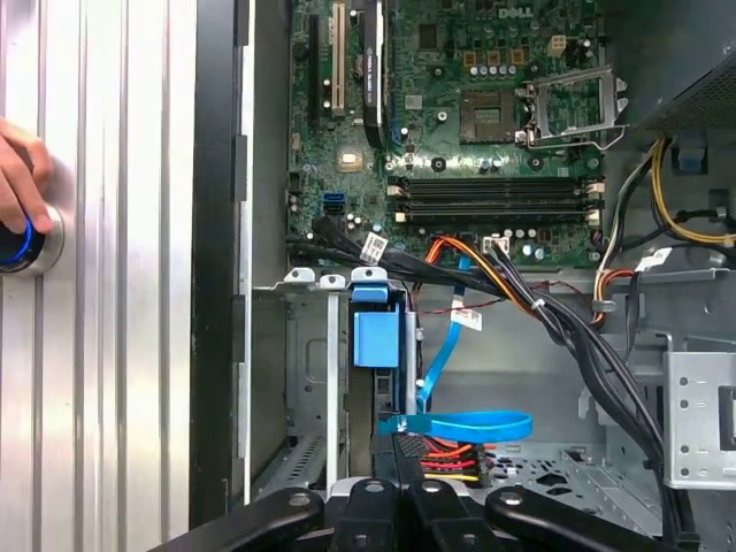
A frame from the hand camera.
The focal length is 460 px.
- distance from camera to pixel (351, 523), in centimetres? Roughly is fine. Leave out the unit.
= 9
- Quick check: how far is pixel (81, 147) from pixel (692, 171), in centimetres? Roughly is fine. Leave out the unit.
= 52
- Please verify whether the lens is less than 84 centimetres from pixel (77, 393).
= yes
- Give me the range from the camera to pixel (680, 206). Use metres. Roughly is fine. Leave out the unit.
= 0.35
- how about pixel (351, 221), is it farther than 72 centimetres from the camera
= no
